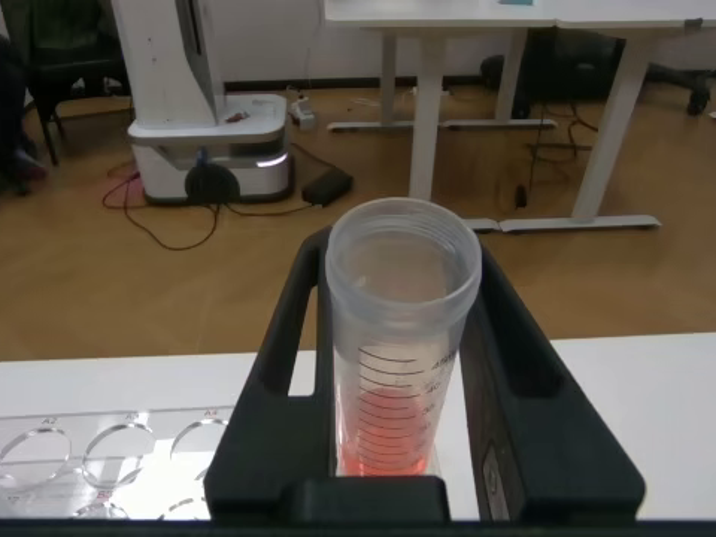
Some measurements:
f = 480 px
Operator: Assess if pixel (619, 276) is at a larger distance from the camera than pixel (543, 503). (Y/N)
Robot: Y
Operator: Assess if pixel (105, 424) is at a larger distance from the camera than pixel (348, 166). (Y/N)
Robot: N
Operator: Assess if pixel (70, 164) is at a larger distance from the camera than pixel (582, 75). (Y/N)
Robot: N
